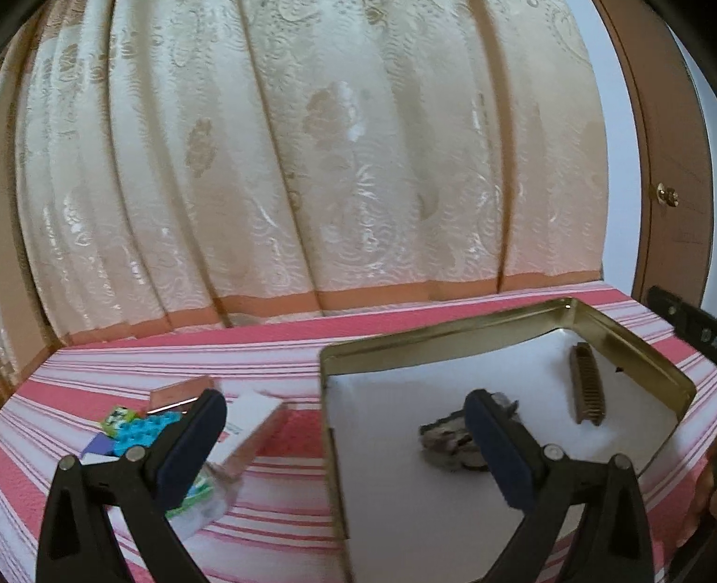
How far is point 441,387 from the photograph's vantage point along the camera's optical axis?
9.10 inches

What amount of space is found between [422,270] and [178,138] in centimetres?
40.8

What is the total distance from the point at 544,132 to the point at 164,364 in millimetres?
617

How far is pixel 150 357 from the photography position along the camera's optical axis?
1.077ft

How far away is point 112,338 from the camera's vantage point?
386 millimetres

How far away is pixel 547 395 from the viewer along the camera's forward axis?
19.6cm

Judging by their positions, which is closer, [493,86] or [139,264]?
[493,86]

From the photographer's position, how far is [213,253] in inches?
14.72

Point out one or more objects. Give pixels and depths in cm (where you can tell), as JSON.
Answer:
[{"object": "brown comb", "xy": [586, 388]}, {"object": "smaller copper box", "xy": [179, 392], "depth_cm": 23.2}, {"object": "blue studded brick", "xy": [136, 433], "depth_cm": 15.1}, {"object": "clear green-printed packet", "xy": [202, 500]}, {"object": "striped pink cloth", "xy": [277, 477], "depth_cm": 16.5}, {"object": "gold-rimmed tin tray", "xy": [493, 317], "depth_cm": 26.0}]

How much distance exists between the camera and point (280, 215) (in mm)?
338

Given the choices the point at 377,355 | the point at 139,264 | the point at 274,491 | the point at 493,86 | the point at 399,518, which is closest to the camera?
the point at 399,518

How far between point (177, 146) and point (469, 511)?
517 millimetres

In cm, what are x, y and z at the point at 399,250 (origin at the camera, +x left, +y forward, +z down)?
(-5.4, 37.2, -5.4)

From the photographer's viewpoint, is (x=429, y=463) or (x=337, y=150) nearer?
(x=429, y=463)

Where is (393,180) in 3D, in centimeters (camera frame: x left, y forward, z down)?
(-4.3, 33.2, -13.6)

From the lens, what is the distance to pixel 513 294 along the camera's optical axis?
15.64 inches

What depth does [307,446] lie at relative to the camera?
0.633ft

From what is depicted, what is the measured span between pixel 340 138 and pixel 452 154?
0.14 meters
